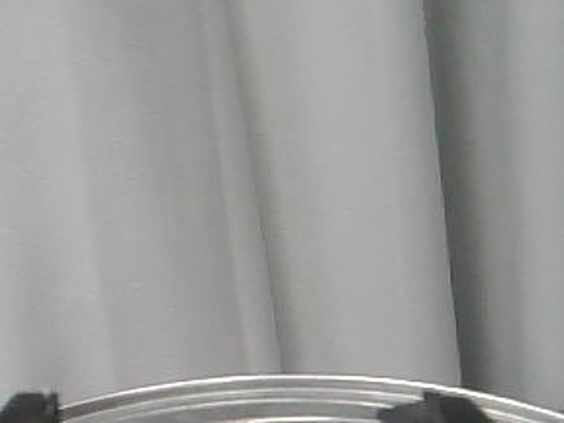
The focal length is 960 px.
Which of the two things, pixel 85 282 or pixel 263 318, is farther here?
pixel 263 318

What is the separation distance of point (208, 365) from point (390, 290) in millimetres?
129

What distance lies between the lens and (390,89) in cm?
60.3

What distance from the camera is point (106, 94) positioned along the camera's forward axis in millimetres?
549

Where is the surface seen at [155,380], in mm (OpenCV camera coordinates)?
(-79, 106, 595)

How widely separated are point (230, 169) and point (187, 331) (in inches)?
4.12

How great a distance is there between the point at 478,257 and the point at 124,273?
0.847ft

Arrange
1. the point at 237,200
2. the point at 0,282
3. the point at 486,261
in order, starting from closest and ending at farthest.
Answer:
the point at 0,282, the point at 237,200, the point at 486,261

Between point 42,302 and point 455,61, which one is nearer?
point 42,302

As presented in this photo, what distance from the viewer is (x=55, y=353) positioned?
57.9 cm

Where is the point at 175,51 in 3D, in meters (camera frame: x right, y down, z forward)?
(-0.062, -0.093, 0.562)

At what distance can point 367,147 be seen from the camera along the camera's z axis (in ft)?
2.004

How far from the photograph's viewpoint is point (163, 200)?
0.573m

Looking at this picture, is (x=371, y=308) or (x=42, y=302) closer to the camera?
(x=42, y=302)

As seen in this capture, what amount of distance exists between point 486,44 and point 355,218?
142 mm

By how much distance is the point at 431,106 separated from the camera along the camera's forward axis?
636mm

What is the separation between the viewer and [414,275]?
63.6cm

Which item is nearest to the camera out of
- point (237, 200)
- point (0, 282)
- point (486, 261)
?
point (0, 282)

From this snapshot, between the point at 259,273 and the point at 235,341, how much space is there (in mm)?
47

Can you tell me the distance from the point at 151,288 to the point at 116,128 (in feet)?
0.329

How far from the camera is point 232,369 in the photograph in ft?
2.015

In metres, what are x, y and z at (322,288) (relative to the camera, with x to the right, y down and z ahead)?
(0.026, 0.051, 0.633)

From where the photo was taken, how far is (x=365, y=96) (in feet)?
1.975
